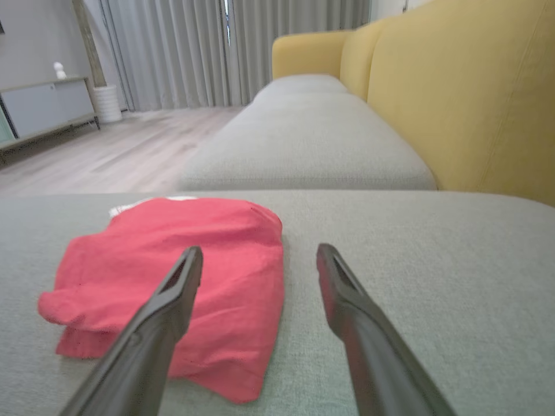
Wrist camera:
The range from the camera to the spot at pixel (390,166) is 23.1 inches.
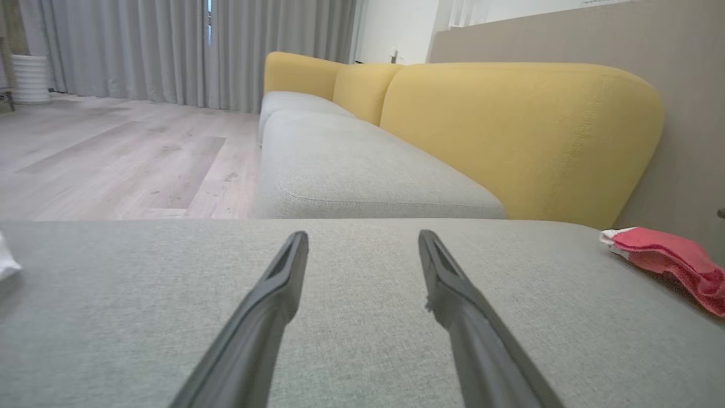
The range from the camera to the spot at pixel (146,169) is 51.3 inches.
